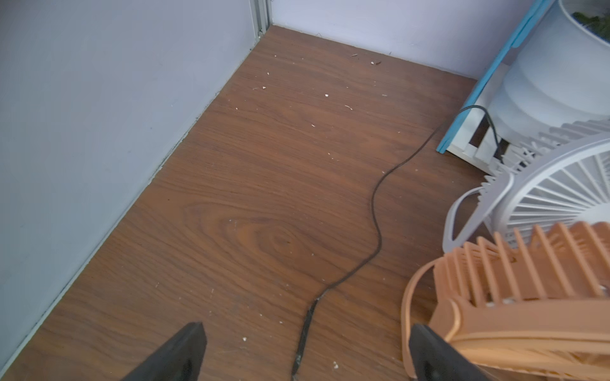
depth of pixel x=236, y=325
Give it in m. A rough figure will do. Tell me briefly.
From the lens, pixel x=236, y=325 is about 0.21 metres away.
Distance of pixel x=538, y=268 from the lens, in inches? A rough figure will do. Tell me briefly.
Along the camera's viewing axis, pixel x=538, y=268 is 5 inches out.
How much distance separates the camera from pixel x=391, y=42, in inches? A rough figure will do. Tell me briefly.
Along the camera's viewing axis, pixel x=391, y=42 is 16 inches out.
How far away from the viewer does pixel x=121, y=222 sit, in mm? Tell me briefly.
From the lens, pixel x=121, y=222 is about 251 millimetres away.
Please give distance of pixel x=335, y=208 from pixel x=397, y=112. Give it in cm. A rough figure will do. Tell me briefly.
As the crow flies, pixel x=335, y=208 to pixel x=397, y=112 is 22 centimetres.
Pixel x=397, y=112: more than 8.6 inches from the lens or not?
yes
